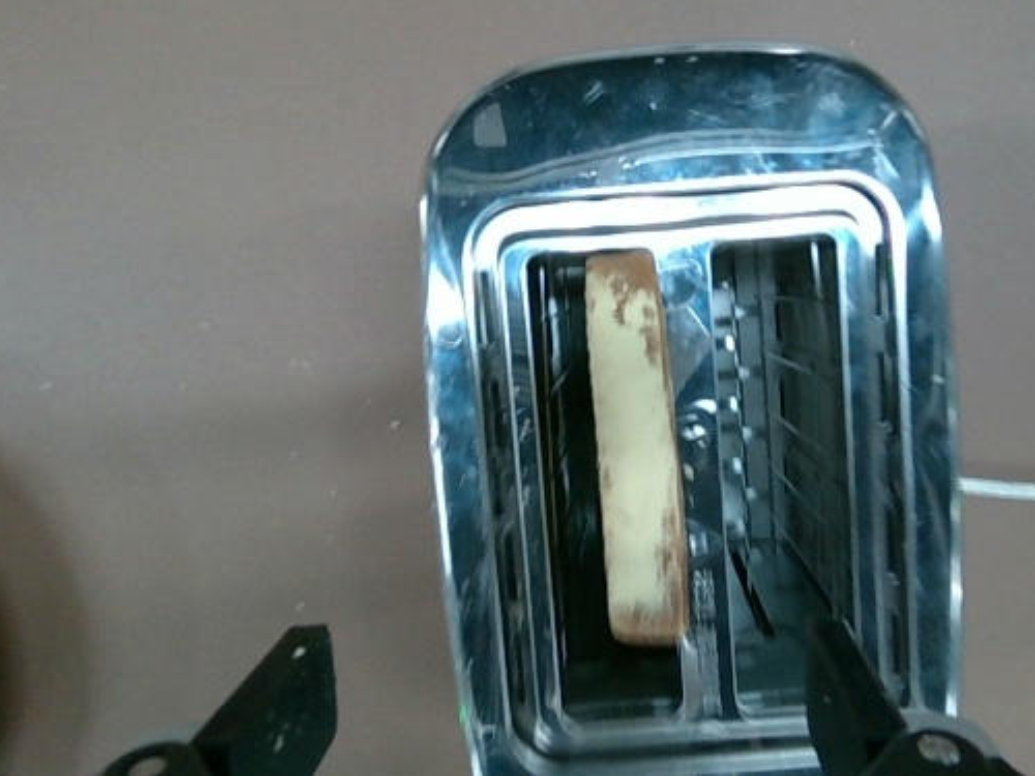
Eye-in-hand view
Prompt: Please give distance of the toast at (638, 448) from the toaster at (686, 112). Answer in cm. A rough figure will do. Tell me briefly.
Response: The Euclidean distance from the toast at (638, 448) to the toaster at (686, 112) measures 9 centimetres.

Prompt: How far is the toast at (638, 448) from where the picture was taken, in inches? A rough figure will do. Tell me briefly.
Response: The distance from the camera to the toast at (638, 448) is 8 inches.

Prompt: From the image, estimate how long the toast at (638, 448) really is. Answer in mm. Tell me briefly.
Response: Tip to tip, the toast at (638, 448) measures about 104 millimetres.

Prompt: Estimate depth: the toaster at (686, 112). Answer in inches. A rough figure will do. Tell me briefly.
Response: In camera coordinates, the toaster at (686, 112) has a depth of 9 inches.

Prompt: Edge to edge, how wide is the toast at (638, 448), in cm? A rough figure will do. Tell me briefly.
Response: The toast at (638, 448) has a width of 2 centimetres.

